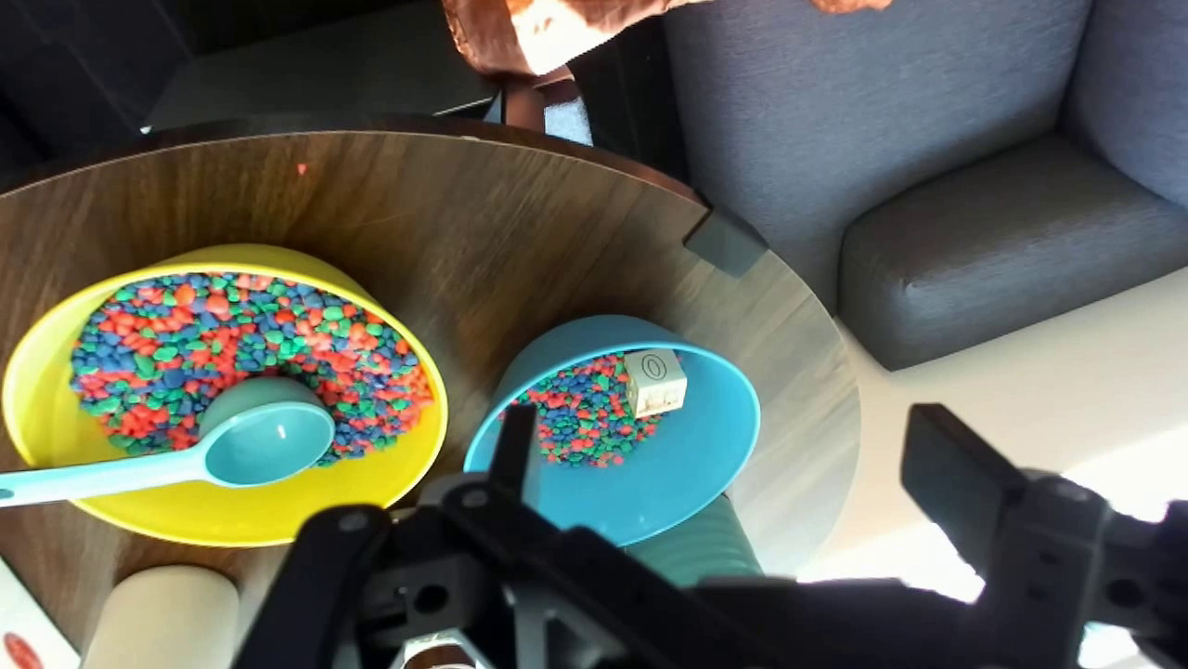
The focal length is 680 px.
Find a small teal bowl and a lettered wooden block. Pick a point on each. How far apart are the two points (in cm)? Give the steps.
Small teal bowl: pixel (628, 500), depth ≈ 45.5 cm
Lettered wooden block: pixel (657, 384), depth ≈ 39.5 cm
Difference in the image plane ≈ 8.3 cm
Depth difference = 45.5 − 39.5 = 6.0 cm
Total distance = √(difference in the image plane² + depth difference²) = √(8.3² + 6.0²) = 10.2 cm
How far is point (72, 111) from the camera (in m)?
1.146
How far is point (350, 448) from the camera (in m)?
0.367
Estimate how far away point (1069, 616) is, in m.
0.080
